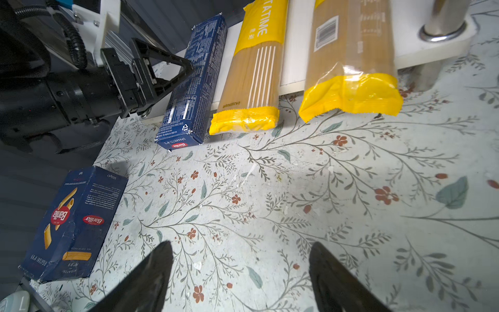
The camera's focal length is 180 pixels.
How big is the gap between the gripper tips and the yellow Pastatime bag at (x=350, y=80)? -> Approx. 16.3 centimeters.
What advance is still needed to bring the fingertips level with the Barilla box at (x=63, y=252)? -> Approx. 13.6 centimeters.
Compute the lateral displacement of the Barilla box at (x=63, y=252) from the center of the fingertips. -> 31.5 centimeters left.
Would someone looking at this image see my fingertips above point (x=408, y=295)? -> Yes.
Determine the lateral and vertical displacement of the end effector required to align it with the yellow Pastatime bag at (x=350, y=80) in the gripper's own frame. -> 9.8 centimeters right; 7.2 centimeters up.
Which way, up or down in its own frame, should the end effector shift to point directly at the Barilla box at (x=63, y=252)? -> Down.
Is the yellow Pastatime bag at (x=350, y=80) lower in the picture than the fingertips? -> No.
